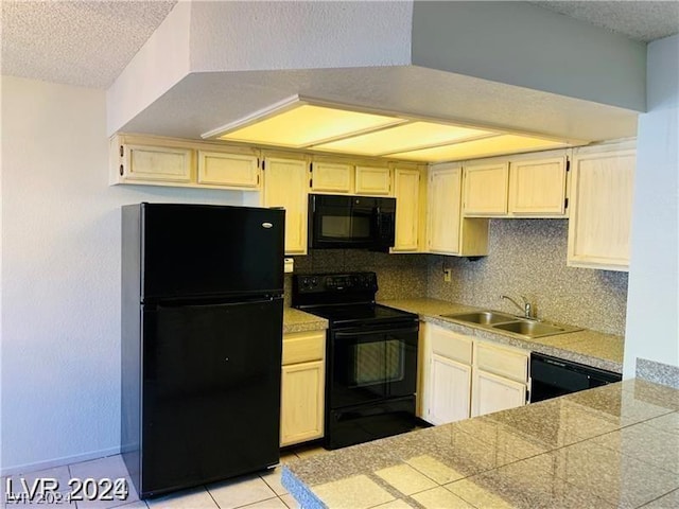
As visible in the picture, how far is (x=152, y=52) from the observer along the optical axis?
2.15 metres

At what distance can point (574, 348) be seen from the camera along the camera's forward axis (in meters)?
2.71

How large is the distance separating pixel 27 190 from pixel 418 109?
2.30 metres

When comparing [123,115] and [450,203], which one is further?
[450,203]

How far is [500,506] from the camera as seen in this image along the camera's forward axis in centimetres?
121

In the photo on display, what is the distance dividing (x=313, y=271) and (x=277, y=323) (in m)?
0.96

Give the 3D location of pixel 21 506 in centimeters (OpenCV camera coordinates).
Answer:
(-166, 131, 265)

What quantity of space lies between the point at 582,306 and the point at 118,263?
296 cm

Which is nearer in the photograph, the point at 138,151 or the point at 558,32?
the point at 558,32

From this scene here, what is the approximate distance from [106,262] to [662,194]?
301 cm

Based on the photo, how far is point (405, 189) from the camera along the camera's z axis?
3.95 m

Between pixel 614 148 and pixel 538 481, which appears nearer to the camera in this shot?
pixel 538 481

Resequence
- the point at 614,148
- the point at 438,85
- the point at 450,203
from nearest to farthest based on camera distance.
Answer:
the point at 438,85, the point at 614,148, the point at 450,203

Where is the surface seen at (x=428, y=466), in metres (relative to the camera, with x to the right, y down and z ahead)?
(0.24, 0.58, 1.40)

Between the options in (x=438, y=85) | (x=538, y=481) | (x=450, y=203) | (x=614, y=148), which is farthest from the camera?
(x=450, y=203)

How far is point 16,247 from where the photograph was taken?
115 inches

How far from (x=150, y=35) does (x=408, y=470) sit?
76.9 inches

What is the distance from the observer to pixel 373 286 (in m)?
4.06

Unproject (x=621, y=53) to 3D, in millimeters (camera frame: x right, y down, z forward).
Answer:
(1105, -788, 1995)

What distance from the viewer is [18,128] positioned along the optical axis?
114 inches

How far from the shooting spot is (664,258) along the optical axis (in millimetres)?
2088

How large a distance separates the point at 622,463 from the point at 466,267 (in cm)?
271

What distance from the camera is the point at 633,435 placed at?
162cm
